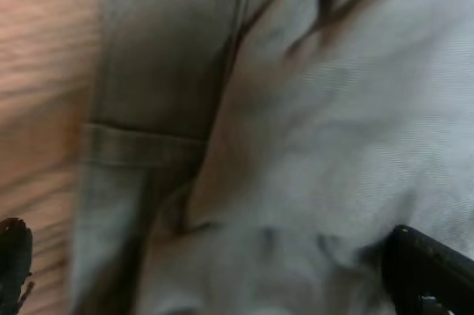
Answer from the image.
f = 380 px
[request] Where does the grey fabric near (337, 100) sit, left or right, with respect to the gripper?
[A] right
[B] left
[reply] A
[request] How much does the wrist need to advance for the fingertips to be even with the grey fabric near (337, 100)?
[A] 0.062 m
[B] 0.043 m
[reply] B
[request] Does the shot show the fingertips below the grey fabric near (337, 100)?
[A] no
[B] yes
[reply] B
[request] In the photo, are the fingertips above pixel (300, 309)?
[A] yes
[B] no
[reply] A
